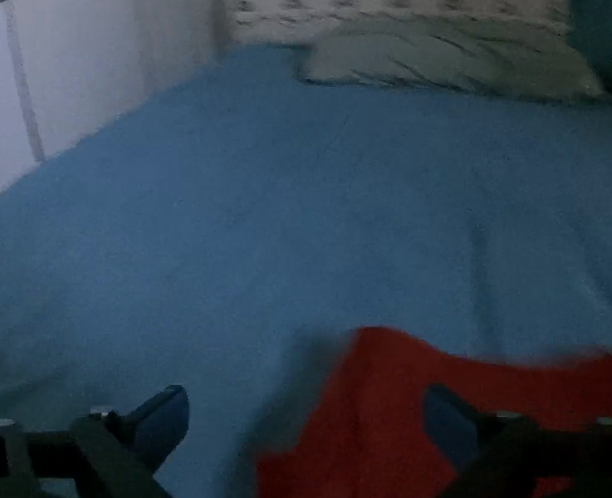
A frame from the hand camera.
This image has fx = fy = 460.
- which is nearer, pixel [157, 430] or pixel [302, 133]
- Pixel [157, 430] is closest.
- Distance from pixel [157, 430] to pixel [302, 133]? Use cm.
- Straight line: 50.9 centimeters.
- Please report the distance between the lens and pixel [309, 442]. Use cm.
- Pixel [309, 442] sits about 20.4 centimeters away.
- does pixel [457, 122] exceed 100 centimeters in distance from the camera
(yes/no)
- no
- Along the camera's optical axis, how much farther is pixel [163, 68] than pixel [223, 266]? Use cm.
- by 71.8 centimeters
